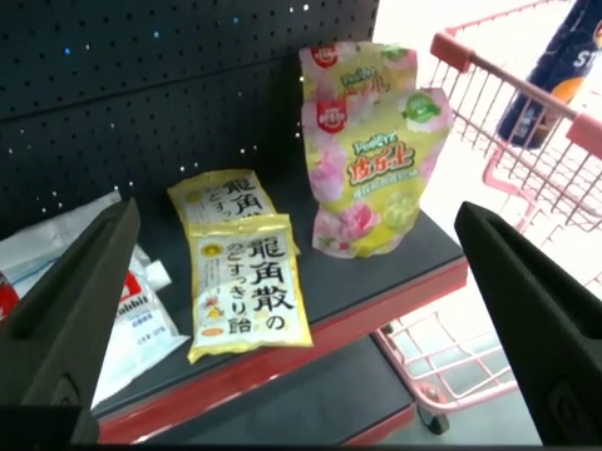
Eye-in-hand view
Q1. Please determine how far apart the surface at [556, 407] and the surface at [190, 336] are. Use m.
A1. 0.400 m

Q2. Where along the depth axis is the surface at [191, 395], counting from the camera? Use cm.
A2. 41.6 cm

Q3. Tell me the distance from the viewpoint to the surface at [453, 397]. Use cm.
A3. 83.2 cm

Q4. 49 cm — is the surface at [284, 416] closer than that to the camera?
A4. no

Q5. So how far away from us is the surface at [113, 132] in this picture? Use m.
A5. 0.513 m

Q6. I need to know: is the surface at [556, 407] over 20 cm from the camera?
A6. no

